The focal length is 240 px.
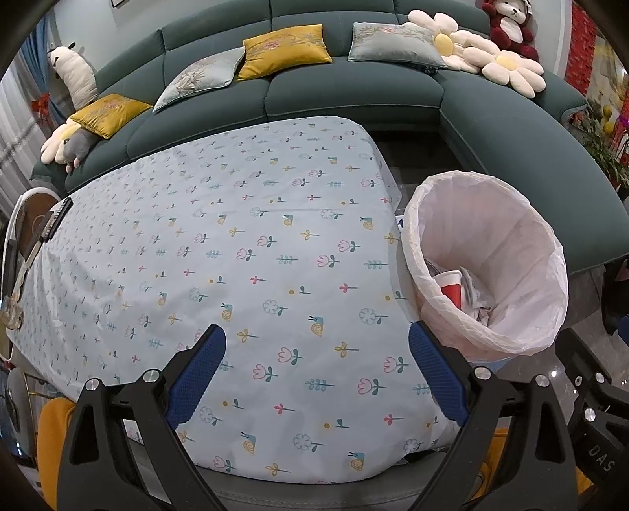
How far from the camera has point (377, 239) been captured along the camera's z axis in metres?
0.269

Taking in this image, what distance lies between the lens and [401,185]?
3.050 ft

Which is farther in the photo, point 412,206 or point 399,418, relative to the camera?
point 412,206

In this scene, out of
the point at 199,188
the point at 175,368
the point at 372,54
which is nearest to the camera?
the point at 175,368

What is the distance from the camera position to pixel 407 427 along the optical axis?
161 mm

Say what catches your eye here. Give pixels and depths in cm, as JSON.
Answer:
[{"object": "flowered cloth", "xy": [236, 236], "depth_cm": 29.7}]

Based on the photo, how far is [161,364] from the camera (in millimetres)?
211

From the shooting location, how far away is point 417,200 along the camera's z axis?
0.839 ft

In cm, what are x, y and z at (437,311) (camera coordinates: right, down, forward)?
(11.1, 5.2, 19.7)

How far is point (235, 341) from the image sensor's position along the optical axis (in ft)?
0.731

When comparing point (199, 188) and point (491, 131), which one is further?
point (491, 131)

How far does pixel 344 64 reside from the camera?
30.24 inches

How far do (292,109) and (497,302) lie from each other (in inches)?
33.60

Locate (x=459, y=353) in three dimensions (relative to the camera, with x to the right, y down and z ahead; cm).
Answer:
(5.8, 4.0, 7.8)

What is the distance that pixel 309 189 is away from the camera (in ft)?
1.073

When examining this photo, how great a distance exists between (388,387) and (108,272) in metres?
0.433

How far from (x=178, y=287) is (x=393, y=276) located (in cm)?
25.1

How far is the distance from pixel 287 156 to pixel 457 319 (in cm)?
34.2
